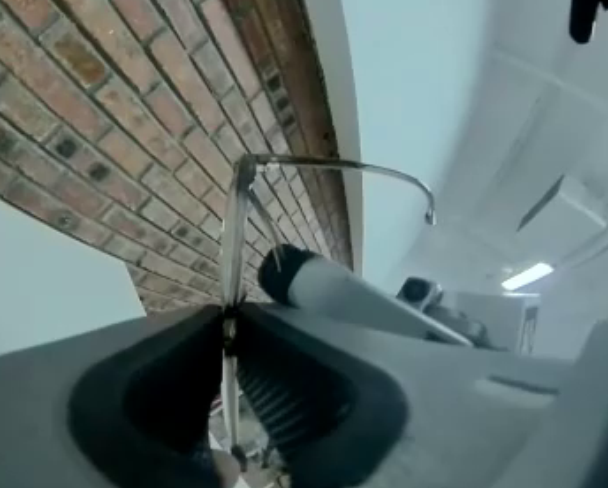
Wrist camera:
Prompt: Depth of the surface at [59, 66] from the viewer (millimeters)?
Response: about 221 millimetres

Prompt: Depth of the surface at [375, 85] from the viewer (millimeters)?
Response: about 646 millimetres

Prompt: Depth of the surface at [151, 149] from the viewer (millimeters)?
Response: about 442 millimetres

Prompt: Depth of the surface at [99, 213] from the viewer (millimeters)?
Response: about 439 millimetres

Prompt: Depth of the surface at [306, 358] from the viewer (millimeters)?
Response: about 80 millimetres

Prompt: Depth of the surface at [248, 96] from the viewer (millimeters)?
Response: about 549 millimetres

Prompt: Please report the distance between the lens and the surface at [433, 82]. Use millimeters.
Response: about 888 millimetres

Prompt: Measure the surface at [375, 85] to the surface at [99, 213], straight line. Use millimeters.
Response: about 748 millimetres

